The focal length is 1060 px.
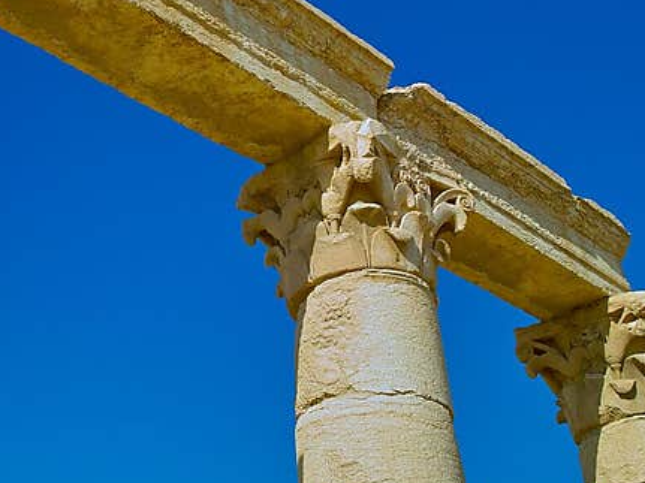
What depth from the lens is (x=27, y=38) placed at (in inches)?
314

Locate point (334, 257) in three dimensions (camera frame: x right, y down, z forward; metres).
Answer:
(0.09, 0.13, 8.98)

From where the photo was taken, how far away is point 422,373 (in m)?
8.48

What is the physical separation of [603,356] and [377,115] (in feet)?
14.4

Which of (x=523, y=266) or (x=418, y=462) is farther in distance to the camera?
(x=523, y=266)

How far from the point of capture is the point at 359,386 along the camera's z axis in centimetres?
832

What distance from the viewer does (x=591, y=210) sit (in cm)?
1277

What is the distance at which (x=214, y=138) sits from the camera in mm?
9359

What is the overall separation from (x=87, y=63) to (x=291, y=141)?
2.07m

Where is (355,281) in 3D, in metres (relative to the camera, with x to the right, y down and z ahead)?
(0.26, 0.33, 8.83)

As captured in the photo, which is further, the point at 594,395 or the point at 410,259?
the point at 594,395

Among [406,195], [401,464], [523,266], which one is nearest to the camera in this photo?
[401,464]

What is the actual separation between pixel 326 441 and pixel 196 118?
9.58 feet

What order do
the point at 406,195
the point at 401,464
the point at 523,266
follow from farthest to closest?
1. the point at 523,266
2. the point at 406,195
3. the point at 401,464

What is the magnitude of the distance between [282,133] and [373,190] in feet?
3.14

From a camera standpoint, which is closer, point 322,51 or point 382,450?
point 382,450

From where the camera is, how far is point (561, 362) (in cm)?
1284

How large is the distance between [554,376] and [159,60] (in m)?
6.84

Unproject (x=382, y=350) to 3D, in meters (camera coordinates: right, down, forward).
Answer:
(0.46, 0.84, 8.44)

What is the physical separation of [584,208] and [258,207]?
450 centimetres

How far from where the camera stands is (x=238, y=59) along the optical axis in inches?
341

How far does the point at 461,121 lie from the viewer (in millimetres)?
10975

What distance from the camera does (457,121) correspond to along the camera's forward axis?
10.9 m
